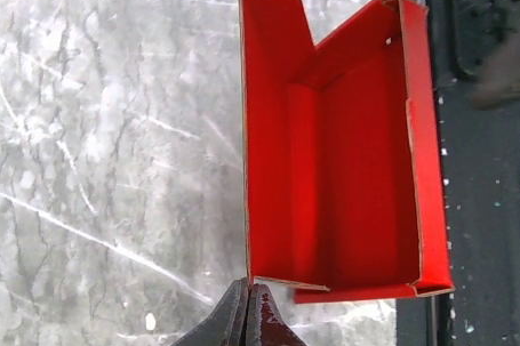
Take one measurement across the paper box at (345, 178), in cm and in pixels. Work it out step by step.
Actual span ≈ 12.5 cm
Opposite edges: (340, 26), (350, 299)
Span in pixels = √((350 - 340)² + (299 - 26)²) = 273 px
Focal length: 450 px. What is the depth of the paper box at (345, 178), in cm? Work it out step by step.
Distance = focal length · actual span / span in pixels = 450 · 12.5 / 273 = 20.6 cm
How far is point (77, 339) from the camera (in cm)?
21.7
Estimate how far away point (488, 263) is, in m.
0.271
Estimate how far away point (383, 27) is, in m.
0.200
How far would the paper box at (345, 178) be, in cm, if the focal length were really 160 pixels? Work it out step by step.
Distance = focal length · actual span / span in pixels = 160 · 12.5 / 273 = 7.3 cm
